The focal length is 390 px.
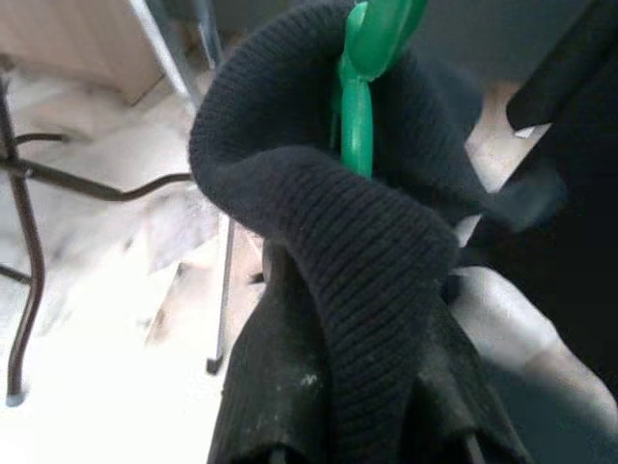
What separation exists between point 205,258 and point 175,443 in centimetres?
36.3

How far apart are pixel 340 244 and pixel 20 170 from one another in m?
0.690

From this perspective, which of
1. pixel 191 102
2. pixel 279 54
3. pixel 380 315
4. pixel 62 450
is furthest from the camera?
pixel 62 450

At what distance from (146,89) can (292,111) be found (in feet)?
4.087

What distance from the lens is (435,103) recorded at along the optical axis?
0.073m

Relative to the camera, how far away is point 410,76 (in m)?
0.072

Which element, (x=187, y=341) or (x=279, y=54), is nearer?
(x=279, y=54)

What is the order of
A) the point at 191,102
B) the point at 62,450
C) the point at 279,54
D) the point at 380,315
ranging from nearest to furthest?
1. the point at 380,315
2. the point at 279,54
3. the point at 191,102
4. the point at 62,450

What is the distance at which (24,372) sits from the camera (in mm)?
725

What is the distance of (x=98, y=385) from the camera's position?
0.708 meters

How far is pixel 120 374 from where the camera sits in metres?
0.719

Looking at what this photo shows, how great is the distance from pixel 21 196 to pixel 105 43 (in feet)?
1.865

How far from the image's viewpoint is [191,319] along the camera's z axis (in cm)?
77.8

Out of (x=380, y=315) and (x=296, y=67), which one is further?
(x=296, y=67)

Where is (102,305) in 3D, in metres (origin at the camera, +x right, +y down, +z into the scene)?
(-0.424, 0.145, 0.800)

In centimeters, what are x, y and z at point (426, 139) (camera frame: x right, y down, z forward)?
(2.3, -1.9, 7.5)

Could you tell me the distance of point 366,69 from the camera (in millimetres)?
67

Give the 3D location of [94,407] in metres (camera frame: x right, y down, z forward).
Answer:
(-0.380, 0.306, 0.687)

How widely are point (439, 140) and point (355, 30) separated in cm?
2.6

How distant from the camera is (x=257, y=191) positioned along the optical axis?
6.4 centimetres

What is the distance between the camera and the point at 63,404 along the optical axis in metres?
0.691

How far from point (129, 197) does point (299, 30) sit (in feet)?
2.616

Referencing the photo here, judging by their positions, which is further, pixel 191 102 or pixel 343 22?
pixel 191 102
